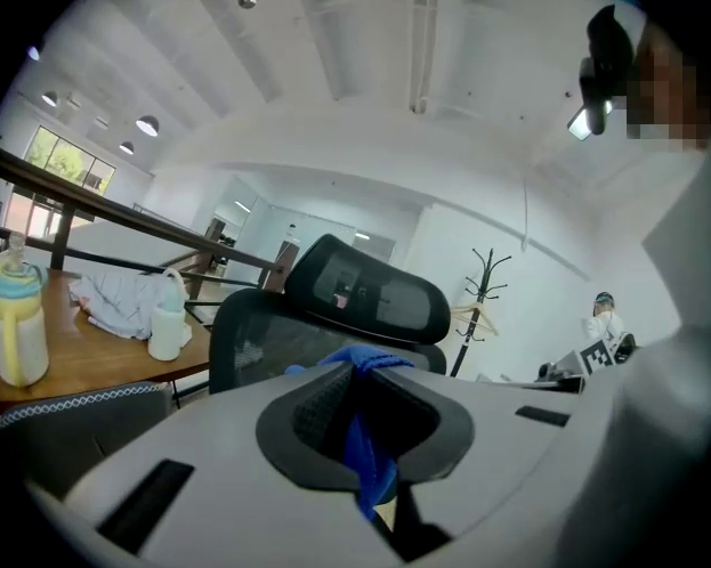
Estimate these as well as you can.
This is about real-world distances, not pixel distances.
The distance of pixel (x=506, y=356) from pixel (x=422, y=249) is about 132 cm.
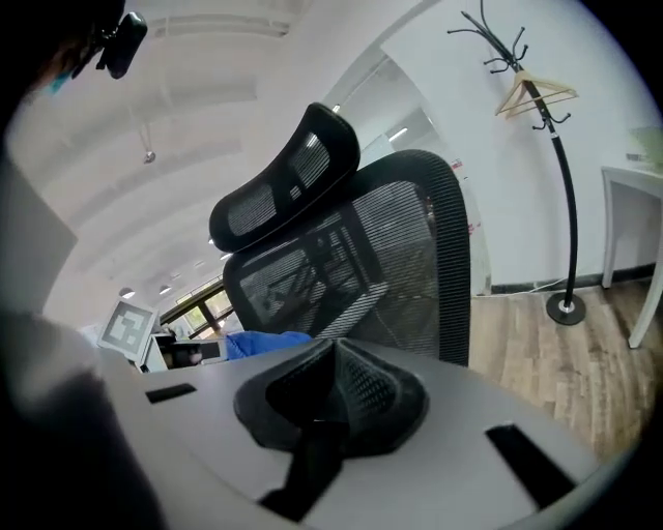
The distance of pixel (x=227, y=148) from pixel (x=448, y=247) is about 424 cm.
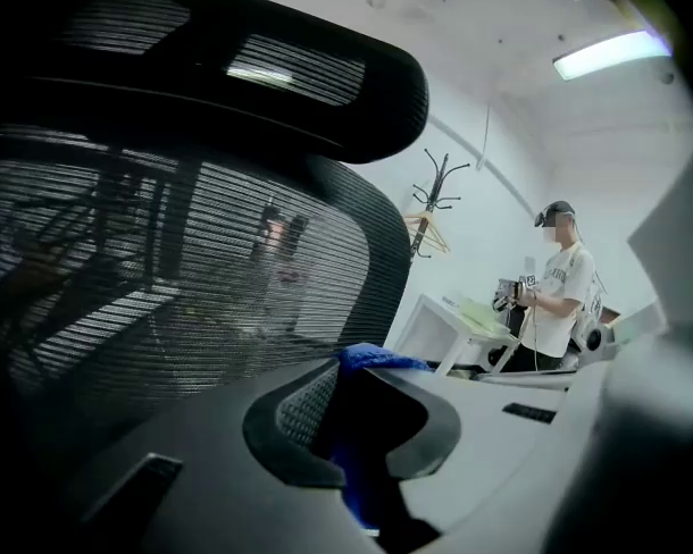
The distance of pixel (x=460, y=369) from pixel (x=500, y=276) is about 130 cm.
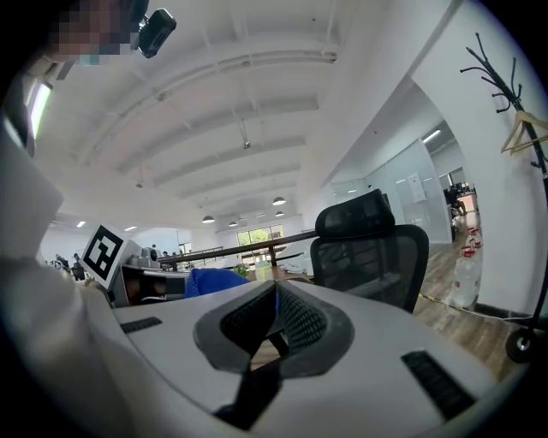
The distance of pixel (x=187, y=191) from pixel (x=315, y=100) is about 539 cm.
